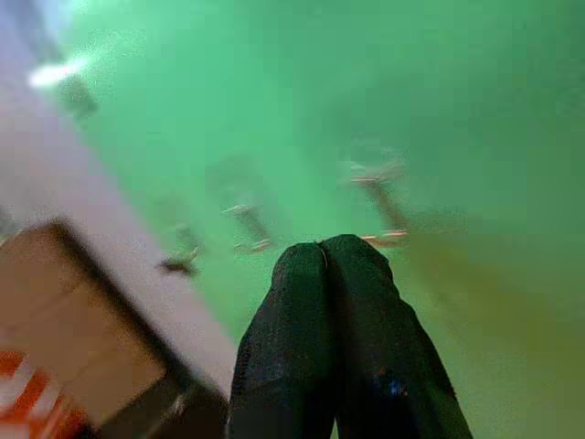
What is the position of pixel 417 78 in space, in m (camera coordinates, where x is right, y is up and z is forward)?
(0.033, 0.036, 0.097)

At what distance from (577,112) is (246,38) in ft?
0.329

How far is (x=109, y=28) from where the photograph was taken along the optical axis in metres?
0.185

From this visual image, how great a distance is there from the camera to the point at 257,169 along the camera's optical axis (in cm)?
17.0

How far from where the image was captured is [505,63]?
0.082 m

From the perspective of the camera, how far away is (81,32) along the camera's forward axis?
208 mm

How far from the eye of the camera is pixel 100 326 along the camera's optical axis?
76.3 centimetres

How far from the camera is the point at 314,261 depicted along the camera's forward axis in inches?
3.29

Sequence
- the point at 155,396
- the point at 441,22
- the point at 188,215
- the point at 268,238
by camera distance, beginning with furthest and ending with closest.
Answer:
1. the point at 155,396
2. the point at 188,215
3. the point at 268,238
4. the point at 441,22

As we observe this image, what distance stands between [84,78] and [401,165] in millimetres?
230

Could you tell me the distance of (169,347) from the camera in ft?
2.727

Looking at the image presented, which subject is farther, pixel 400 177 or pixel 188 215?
pixel 188 215

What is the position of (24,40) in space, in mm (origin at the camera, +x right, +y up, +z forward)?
(-201, 131, 273)

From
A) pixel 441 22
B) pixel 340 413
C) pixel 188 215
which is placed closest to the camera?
pixel 340 413

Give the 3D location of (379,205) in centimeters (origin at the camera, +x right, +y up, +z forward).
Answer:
(3.0, 0.4, 13.0)

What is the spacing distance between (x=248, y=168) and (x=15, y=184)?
2.662 ft

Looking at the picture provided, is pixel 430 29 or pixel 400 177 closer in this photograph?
pixel 430 29

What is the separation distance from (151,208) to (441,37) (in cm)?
26.7

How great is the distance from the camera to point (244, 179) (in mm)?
183

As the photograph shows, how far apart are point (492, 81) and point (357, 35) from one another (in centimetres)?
3.7

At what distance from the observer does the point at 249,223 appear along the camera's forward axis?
0.204 m

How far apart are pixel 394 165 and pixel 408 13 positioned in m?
0.043

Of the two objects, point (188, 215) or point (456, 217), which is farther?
point (188, 215)
